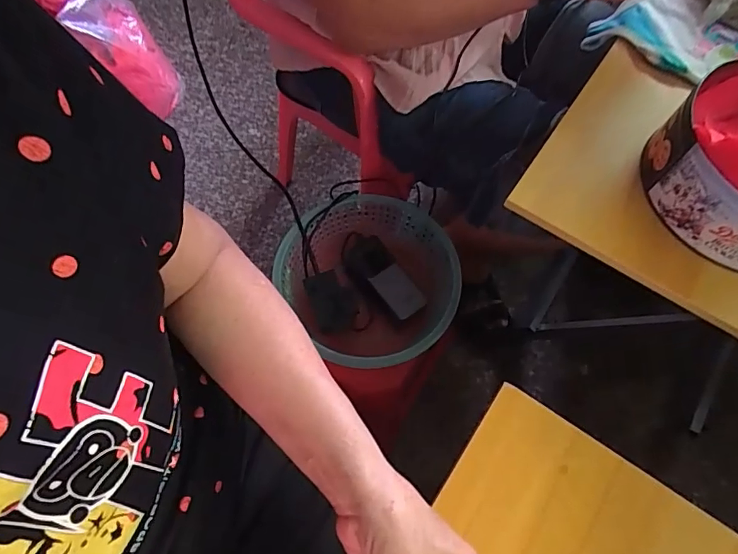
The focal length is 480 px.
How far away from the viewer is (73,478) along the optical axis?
214 millimetres

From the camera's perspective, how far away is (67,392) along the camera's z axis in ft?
0.67

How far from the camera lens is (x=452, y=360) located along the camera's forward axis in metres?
0.91

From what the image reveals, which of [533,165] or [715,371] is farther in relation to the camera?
[715,371]

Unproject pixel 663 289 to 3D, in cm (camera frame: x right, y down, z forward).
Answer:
(26.0, 1.1, 42.0)

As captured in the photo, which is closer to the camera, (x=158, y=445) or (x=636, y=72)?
(x=158, y=445)

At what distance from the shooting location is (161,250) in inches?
10.62

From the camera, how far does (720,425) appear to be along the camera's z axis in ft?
2.90

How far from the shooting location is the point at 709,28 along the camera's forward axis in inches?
22.48

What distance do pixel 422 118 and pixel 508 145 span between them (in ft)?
0.38

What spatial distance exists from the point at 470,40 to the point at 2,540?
2.057 feet

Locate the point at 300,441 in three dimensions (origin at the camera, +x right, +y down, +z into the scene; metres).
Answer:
(-0.046, 0.110, 0.321)

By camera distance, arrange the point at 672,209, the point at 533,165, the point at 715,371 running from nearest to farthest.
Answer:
the point at 672,209
the point at 533,165
the point at 715,371

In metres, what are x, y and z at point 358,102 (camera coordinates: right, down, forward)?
(-0.015, -0.246, 0.672)

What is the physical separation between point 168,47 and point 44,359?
1.37 meters

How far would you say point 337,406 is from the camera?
12.69 inches

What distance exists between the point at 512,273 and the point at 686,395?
384 mm

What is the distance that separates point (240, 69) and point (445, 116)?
851 mm

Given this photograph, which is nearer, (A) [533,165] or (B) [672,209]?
(B) [672,209]

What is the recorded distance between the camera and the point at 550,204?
47.3 cm

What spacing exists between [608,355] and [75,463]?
922mm

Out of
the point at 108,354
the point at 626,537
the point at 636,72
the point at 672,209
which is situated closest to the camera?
the point at 108,354

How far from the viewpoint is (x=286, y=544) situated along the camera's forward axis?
39.2 centimetres
